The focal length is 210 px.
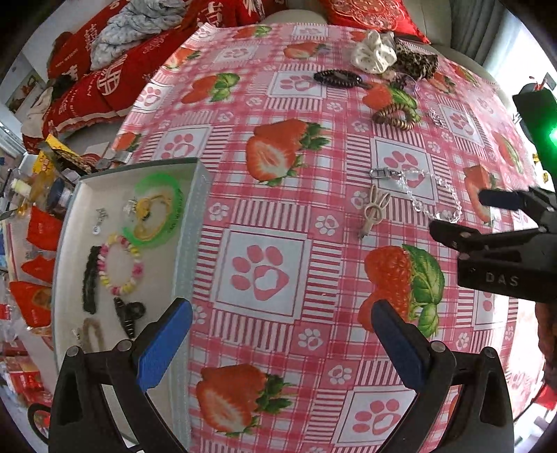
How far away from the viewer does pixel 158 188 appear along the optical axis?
19.1 cm

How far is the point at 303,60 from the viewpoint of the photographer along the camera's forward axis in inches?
9.85

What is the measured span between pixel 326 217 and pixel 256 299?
0.291ft

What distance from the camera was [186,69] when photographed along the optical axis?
0.917 feet

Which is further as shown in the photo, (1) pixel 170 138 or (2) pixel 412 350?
(1) pixel 170 138

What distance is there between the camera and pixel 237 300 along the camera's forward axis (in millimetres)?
166

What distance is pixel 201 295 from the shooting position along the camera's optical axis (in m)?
0.170

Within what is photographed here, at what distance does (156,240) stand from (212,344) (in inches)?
4.18

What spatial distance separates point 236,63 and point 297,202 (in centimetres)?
28.5

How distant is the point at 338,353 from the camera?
0.487ft

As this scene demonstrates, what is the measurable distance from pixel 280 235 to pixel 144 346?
0.436ft

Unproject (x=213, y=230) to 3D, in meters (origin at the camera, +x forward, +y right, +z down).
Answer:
(0.185, -0.060, -0.007)

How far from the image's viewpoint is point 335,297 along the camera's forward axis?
161mm

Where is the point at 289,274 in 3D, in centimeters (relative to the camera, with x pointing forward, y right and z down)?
(16.9, 0.6, 2.8)

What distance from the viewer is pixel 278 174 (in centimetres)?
19.4

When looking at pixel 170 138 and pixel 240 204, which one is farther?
pixel 170 138

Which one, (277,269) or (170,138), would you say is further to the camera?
(170,138)
